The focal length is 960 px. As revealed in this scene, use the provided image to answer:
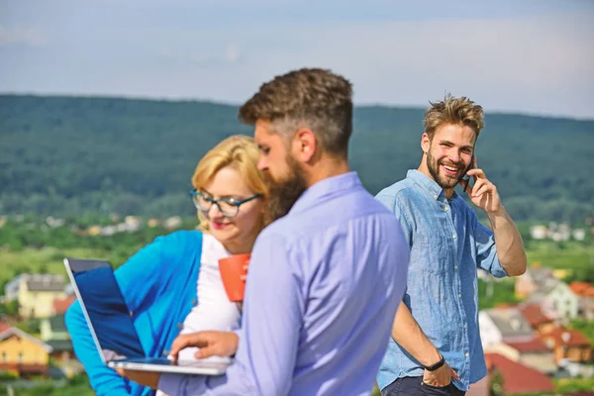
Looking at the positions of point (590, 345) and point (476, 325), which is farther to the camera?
point (590, 345)

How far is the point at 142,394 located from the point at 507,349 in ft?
194

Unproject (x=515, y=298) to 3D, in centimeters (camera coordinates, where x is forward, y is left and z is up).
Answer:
(7350, -1673, -770)

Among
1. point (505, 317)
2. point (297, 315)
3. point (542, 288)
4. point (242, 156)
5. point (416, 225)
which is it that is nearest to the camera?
point (297, 315)

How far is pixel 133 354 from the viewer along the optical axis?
1677mm

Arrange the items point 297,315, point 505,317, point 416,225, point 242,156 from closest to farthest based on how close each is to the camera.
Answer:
1. point 297,315
2. point 242,156
3. point 416,225
4. point 505,317

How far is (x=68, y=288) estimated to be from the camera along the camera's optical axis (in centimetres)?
6781

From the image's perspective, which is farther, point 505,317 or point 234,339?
point 505,317

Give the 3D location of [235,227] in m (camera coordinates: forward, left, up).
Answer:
(1.80, 0.12, -0.05)

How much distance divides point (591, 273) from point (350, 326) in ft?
262

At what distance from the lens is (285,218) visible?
1.53m

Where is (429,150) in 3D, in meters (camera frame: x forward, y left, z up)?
(2.83, -0.39, 0.14)

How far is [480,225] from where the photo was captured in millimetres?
3000

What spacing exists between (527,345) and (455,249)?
59575 mm

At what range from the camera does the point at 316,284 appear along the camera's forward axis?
1497 mm

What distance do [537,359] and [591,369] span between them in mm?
5645

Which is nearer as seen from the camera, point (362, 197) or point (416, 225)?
point (362, 197)

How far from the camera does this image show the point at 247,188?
178 centimetres

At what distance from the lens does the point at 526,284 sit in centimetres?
7388

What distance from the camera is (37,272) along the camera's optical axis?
252 ft

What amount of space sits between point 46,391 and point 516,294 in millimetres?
36529

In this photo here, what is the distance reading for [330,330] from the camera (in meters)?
1.53

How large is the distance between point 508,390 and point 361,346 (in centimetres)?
5165
